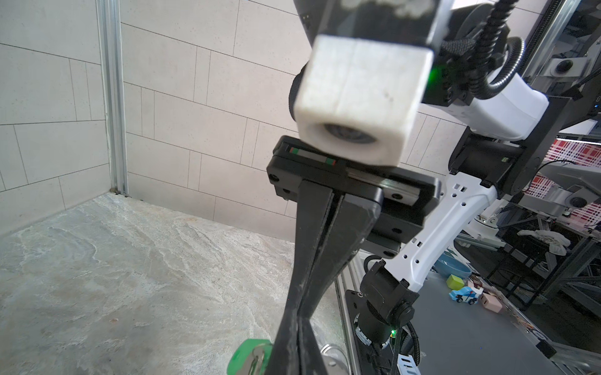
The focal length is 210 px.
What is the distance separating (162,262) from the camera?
1.546 feet

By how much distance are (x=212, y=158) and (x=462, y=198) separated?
0.627 metres

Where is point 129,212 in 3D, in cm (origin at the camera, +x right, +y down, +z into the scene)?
(-45.0, 3.4, 59.0)

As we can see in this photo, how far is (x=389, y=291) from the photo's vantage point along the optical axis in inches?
14.12

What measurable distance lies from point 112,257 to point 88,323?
0.488ft

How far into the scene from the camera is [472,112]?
8.78 inches

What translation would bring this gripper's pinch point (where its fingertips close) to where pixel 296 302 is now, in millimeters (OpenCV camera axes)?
(4, 1, 18)

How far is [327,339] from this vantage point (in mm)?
408

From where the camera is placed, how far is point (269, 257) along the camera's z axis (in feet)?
1.900

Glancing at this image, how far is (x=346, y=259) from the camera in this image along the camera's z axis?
0.114 meters

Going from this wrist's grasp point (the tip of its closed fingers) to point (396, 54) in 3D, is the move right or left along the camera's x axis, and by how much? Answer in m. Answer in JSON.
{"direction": "right", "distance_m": 0.026}

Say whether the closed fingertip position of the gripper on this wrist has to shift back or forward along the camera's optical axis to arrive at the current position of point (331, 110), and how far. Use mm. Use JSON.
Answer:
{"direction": "back", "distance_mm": 37}

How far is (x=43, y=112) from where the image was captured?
1.518ft

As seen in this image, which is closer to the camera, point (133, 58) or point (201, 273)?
point (201, 273)

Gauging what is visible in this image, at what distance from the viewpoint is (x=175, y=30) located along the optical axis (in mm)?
553

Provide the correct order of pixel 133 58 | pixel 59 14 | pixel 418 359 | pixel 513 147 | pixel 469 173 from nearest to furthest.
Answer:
pixel 513 147, pixel 469 173, pixel 418 359, pixel 59 14, pixel 133 58

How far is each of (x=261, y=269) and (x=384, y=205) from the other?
17.78 inches

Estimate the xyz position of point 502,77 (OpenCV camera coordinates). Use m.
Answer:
(0.174, -0.093, 0.172)

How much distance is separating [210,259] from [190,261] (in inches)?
1.76

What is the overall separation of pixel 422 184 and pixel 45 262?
24.44 inches

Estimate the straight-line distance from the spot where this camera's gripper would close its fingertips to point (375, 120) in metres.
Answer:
0.084

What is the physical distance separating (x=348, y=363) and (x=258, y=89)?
64.1cm

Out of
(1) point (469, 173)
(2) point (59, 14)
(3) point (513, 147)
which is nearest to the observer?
(3) point (513, 147)

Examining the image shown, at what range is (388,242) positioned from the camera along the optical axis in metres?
0.148

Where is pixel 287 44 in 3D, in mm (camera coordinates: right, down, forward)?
(-6, -380, 552)

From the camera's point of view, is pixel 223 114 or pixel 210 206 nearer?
pixel 223 114
